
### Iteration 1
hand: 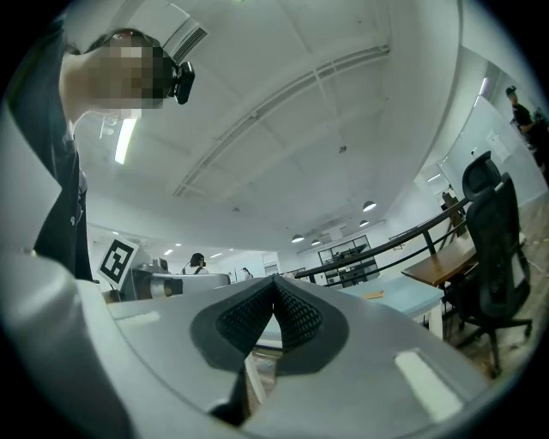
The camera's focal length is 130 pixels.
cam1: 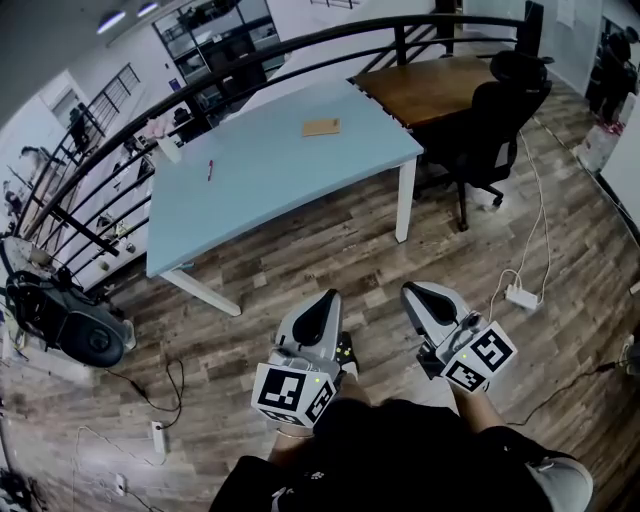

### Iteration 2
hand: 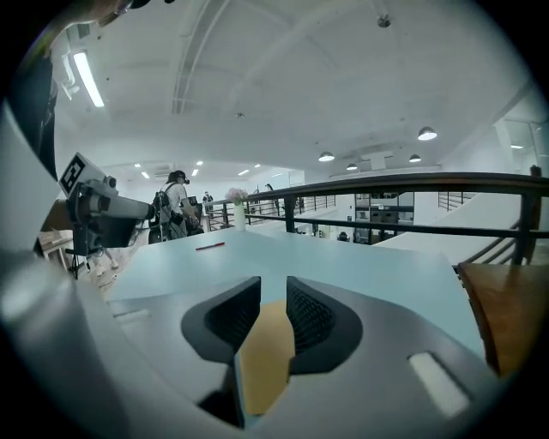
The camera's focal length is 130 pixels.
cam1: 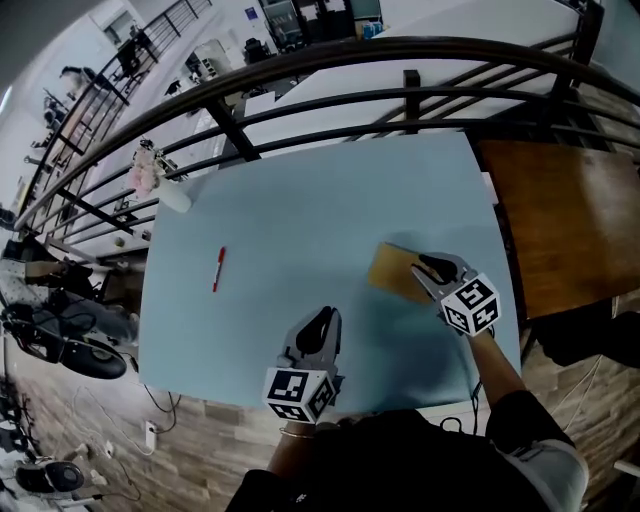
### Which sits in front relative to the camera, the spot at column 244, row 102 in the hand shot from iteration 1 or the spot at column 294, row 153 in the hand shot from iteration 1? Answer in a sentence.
The closer one is the spot at column 244, row 102 in the hand shot from iteration 1.

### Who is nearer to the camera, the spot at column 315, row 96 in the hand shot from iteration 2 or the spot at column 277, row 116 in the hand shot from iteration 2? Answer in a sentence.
It's the spot at column 315, row 96 in the hand shot from iteration 2.

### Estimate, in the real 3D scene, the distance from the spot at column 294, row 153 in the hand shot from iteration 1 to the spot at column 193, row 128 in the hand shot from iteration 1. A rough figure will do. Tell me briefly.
Looks like 2.3m.

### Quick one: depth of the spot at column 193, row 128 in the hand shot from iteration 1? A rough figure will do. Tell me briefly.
1.9m or so.

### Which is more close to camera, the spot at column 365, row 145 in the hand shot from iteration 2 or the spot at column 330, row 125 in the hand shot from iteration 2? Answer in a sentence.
The nearer one is the spot at column 330, row 125 in the hand shot from iteration 2.

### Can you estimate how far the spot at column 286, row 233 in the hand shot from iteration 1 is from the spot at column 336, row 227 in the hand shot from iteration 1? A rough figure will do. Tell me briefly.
Around 3.0m.

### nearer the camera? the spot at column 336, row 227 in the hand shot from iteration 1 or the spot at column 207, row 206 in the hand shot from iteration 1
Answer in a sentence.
The nearer one is the spot at column 207, row 206 in the hand shot from iteration 1.

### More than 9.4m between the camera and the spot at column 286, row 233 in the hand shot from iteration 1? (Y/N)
N

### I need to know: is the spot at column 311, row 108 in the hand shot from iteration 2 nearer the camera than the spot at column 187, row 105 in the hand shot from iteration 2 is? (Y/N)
N

